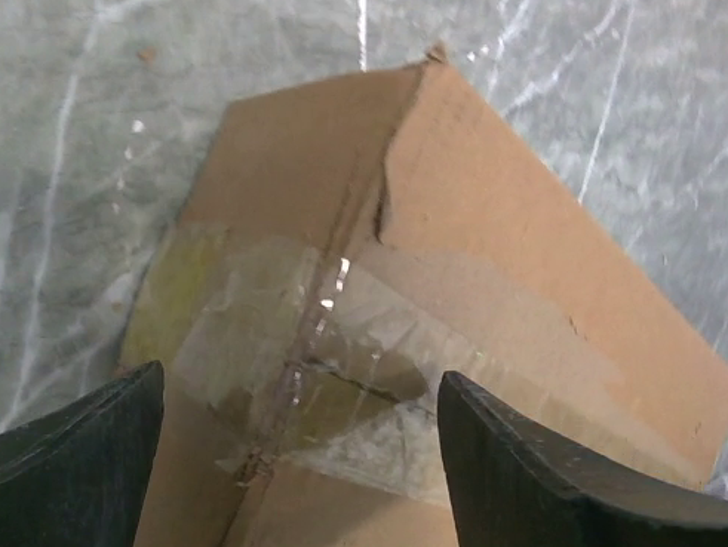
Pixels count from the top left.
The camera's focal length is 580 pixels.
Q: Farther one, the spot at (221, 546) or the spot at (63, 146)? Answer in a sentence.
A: Of the spot at (221, 546) and the spot at (63, 146), the one sitting further away is the spot at (63, 146).
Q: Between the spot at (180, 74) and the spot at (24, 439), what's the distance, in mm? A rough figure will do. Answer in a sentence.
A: distance from the spot at (180, 74) to the spot at (24, 439) is roughly 154 mm
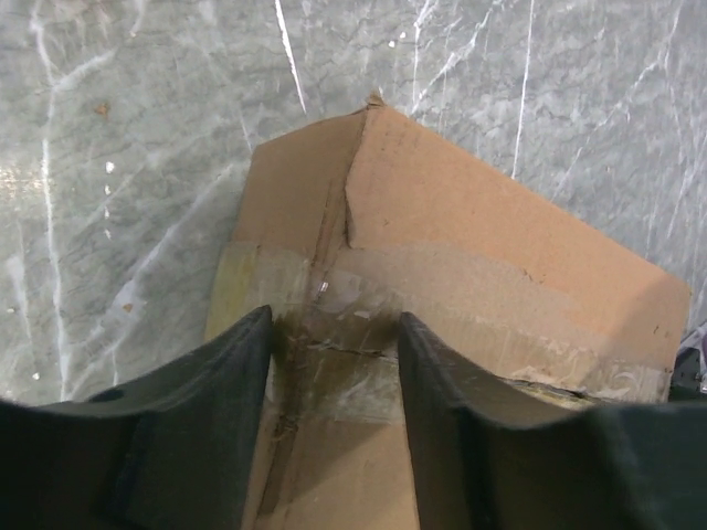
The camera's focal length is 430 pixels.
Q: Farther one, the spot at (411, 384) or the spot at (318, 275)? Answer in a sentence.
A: Of the spot at (411, 384) and the spot at (318, 275), the one sitting further away is the spot at (318, 275).
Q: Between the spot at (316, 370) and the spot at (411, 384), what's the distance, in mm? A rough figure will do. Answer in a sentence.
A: distance from the spot at (316, 370) to the spot at (411, 384) is roughly 34 mm
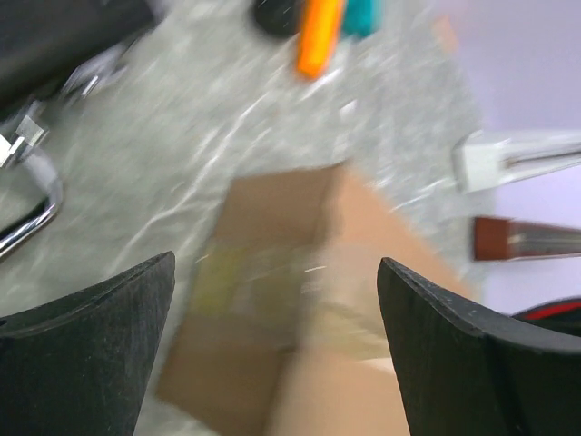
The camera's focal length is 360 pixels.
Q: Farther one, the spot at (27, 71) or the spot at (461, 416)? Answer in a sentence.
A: Of the spot at (27, 71) and the spot at (461, 416), the one sitting further away is the spot at (27, 71).
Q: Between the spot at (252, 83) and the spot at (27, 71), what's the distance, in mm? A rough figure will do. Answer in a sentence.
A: distance from the spot at (252, 83) to the spot at (27, 71) is roughly 182 mm
